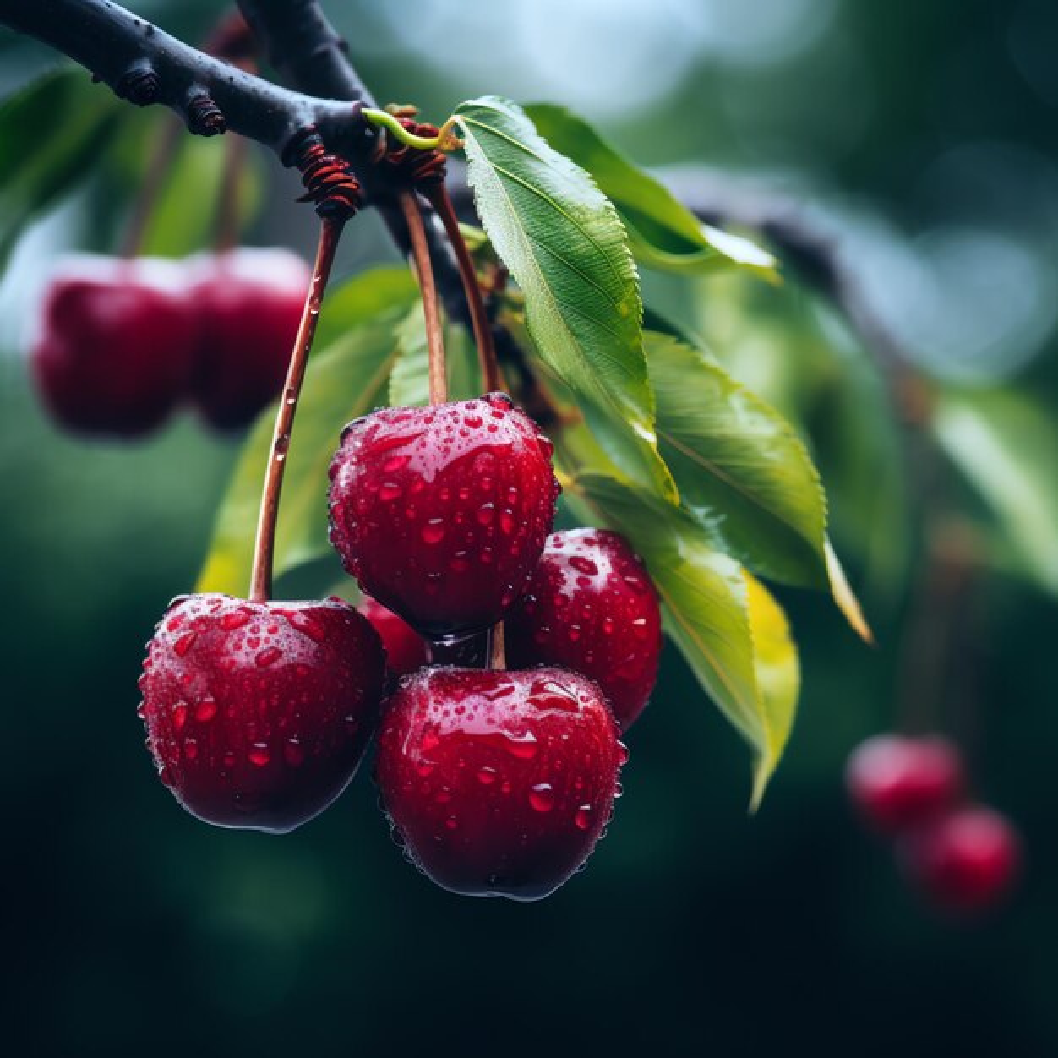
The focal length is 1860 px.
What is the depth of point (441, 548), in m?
0.18
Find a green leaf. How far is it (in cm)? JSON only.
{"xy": [568, 272], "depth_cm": 18.3}
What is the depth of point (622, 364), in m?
0.18
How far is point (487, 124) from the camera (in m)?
0.19
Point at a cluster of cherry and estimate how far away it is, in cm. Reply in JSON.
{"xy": [435, 724], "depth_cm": 18.4}
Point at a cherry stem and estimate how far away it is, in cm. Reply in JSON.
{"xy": [288, 414], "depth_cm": 18.8}
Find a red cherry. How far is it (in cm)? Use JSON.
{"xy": [259, 707], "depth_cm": 18.3}
